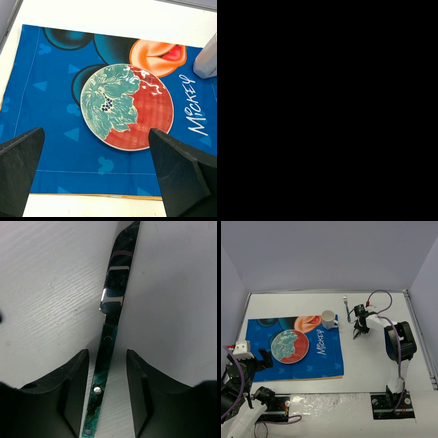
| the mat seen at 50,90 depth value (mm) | 412 |
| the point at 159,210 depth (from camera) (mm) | 344 |
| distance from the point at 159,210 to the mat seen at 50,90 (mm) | 345 |
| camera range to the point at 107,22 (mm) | 541 |
